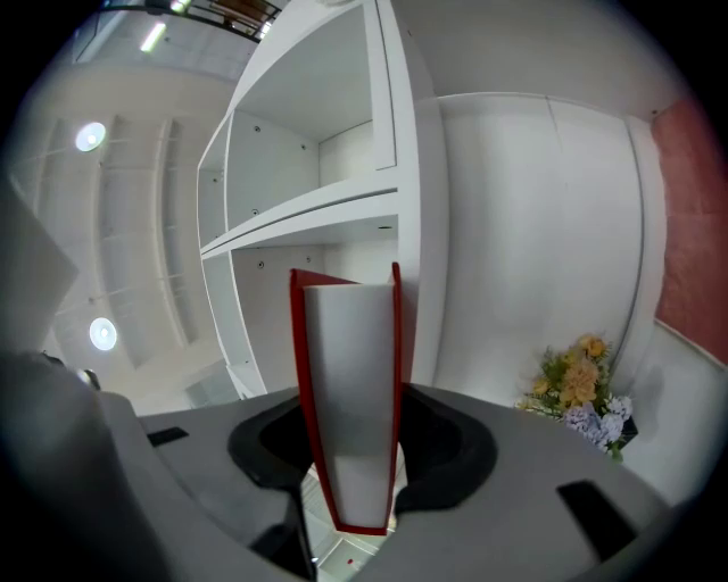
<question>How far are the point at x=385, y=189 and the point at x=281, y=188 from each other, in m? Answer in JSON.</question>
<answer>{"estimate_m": 0.311}</answer>
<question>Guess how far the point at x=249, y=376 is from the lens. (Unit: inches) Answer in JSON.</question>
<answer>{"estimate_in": 17.6}</answer>
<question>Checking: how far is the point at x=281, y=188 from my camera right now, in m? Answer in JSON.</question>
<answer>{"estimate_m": 0.297}</answer>
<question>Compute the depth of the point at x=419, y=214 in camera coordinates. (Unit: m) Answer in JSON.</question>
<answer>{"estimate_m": 0.089}</answer>
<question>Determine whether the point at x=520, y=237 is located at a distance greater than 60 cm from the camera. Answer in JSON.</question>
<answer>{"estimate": false}</answer>
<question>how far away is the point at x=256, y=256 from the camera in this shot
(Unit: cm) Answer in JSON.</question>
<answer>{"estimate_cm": 28.9}</answer>
